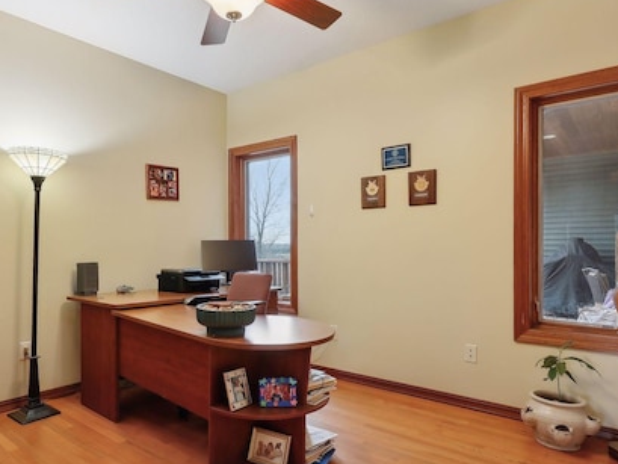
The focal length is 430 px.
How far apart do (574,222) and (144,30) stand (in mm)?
3134

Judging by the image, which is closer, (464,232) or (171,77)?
(464,232)

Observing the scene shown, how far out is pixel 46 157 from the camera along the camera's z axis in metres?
2.59

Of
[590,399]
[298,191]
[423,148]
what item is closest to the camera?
[590,399]

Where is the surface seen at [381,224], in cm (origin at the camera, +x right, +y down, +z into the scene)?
(53, -6, 343)

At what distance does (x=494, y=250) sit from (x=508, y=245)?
8cm

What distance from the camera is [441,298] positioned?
3.15 metres

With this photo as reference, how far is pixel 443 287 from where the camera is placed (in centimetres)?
315

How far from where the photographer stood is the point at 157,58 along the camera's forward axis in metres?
3.46

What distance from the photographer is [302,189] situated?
3.85 m

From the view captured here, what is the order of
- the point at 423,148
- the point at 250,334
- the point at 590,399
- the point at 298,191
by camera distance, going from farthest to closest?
the point at 298,191, the point at 423,148, the point at 590,399, the point at 250,334

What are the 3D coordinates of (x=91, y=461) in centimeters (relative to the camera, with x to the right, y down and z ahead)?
(-112, 118, 207)

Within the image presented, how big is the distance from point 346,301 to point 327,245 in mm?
492

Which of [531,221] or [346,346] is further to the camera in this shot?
[346,346]

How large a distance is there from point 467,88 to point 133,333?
2.73 metres

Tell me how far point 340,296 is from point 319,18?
2.13 meters

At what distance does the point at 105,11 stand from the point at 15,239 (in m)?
1.64

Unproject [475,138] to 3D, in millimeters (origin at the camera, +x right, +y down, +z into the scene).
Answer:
(1086, -624, 3071)

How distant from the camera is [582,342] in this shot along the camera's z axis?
2.74 metres

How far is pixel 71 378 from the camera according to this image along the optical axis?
118 inches

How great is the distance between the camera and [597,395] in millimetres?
2676

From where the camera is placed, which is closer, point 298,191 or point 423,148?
point 423,148

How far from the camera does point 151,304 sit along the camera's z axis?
111 inches
